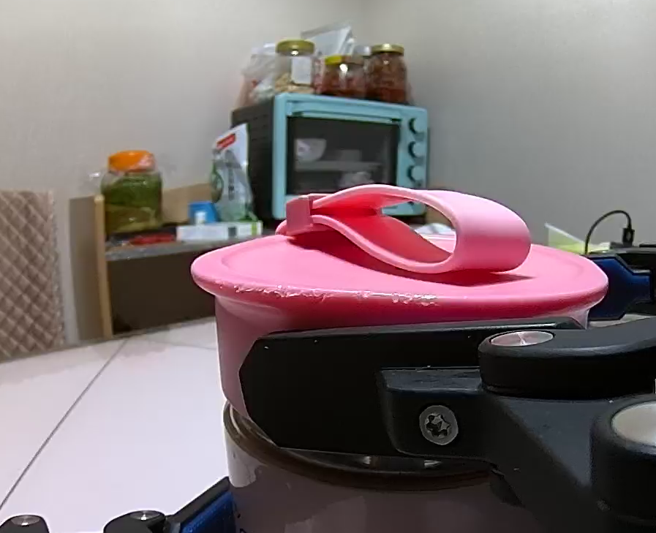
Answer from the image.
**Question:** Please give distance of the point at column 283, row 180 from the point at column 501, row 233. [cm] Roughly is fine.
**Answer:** approx. 114 cm

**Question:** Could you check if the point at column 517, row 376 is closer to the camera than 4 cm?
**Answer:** no

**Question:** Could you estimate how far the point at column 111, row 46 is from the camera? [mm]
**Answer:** approx. 1220 mm

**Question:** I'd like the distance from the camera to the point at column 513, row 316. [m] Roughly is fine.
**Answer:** approx. 0.08 m

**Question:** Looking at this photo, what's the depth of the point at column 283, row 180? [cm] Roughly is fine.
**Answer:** approx. 122 cm

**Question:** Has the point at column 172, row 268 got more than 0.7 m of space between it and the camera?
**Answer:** yes

